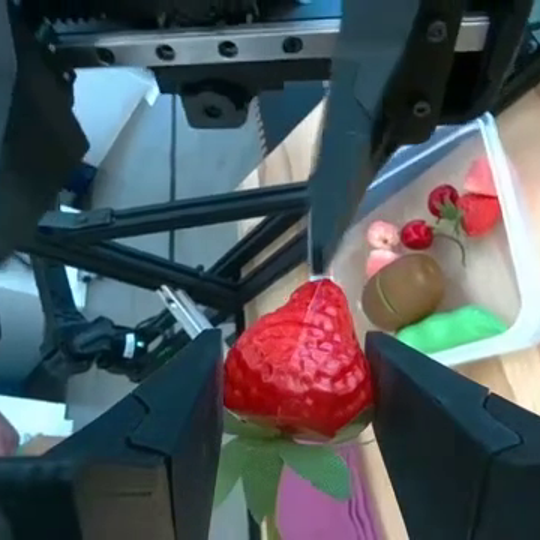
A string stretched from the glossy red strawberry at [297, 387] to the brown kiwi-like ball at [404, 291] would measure 28.3 cm.
